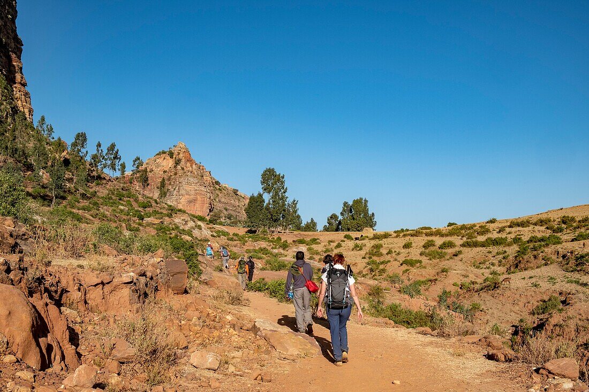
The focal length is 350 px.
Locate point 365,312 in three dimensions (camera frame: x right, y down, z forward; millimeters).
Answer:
(2593, 4214, 12516)

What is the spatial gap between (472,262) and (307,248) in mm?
21464

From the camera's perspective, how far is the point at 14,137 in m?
55.7

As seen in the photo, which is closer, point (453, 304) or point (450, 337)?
point (450, 337)

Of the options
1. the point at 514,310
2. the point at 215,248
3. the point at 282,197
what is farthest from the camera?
the point at 282,197

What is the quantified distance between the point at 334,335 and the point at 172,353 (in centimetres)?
287

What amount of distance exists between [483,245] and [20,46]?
9554 centimetres

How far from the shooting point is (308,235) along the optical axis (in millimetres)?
68875

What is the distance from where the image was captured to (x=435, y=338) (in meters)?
8.83

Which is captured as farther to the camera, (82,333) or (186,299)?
(186,299)

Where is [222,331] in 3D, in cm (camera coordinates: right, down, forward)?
(-156, 294, 748)

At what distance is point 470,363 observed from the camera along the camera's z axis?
6.60m

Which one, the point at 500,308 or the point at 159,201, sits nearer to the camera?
the point at 500,308

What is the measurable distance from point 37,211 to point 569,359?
74.0 feet

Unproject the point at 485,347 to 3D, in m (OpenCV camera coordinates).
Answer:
(4.22, 3.35, 7.60)

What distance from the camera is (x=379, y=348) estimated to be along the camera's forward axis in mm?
7891

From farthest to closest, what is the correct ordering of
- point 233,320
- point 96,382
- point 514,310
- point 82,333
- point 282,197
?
point 282,197
point 514,310
point 233,320
point 82,333
point 96,382

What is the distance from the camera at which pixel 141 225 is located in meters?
38.5

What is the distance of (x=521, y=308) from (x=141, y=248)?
19538 mm

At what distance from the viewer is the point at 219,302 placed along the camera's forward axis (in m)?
10.9

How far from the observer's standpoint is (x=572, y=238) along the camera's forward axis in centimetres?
3078

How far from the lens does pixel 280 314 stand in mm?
11328

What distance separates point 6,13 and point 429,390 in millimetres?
98892
